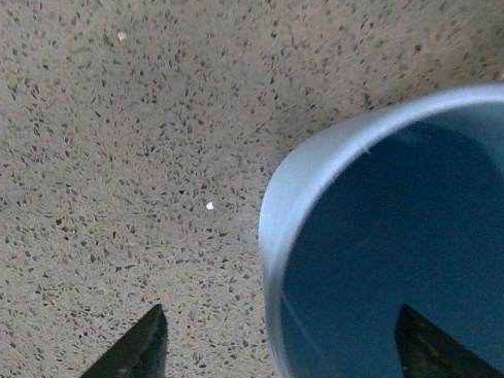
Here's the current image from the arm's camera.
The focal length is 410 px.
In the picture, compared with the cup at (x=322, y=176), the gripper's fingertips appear lower.
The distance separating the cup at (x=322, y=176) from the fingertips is 4.3 cm.
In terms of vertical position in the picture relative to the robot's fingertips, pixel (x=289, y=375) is further down.
